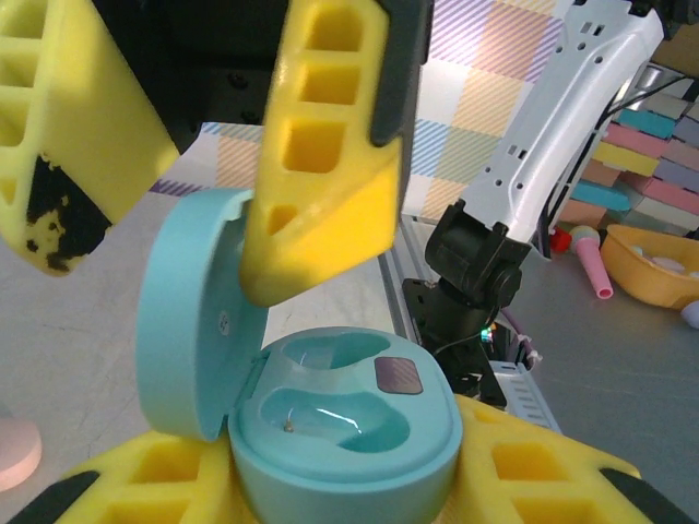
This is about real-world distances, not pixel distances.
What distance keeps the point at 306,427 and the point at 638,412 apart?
0.51 m

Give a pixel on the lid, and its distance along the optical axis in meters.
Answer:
(191,317), 0.056 meters

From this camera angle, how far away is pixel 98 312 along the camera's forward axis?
15.64 inches

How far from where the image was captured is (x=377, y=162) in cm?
7.3

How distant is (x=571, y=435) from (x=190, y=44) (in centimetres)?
44.0

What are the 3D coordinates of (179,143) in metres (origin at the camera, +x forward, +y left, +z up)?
(0.138, 0.053, 0.039)

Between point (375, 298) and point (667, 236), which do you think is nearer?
point (375, 298)

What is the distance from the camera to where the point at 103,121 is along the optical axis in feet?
0.33

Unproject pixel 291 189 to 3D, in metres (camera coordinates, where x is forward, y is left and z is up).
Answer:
(0.074, 0.009, 0.013)

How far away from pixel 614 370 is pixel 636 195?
1.348 ft

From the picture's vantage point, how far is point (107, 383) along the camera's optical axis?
336mm

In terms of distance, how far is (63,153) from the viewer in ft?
0.29

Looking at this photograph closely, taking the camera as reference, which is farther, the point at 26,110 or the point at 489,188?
the point at 489,188

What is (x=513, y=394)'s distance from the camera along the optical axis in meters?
0.43

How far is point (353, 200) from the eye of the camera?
0.07 m

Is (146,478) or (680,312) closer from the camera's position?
(146,478)

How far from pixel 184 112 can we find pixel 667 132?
82.1cm

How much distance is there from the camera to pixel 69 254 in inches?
3.68
